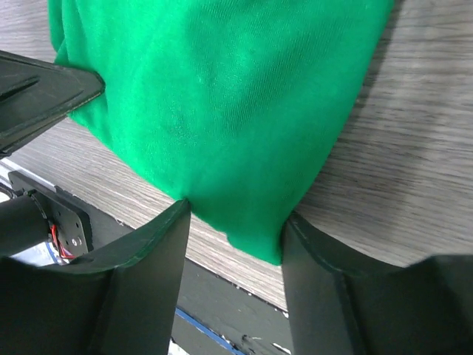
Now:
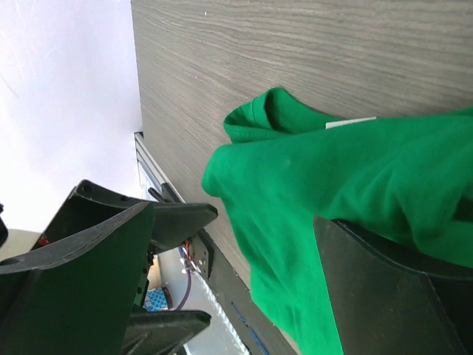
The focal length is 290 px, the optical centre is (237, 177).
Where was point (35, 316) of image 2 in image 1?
on the gripper
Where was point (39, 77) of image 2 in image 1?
out of view
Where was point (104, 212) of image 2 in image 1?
out of view
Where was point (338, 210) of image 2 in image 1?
moved
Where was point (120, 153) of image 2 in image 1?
out of view
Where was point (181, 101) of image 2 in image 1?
out of view
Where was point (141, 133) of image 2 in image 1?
out of view
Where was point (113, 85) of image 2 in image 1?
out of view
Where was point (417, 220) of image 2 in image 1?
moved
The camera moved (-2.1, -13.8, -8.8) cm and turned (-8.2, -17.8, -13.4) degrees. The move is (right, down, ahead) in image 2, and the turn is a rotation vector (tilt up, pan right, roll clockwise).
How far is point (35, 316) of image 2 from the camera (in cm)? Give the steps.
In image 1: it moves with the camera, so can't triangulate
Estimated depth ≈ 6.4 cm
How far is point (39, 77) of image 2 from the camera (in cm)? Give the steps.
In image 1: out of view, so can't triangulate
Estimated depth ≈ 54.3 cm
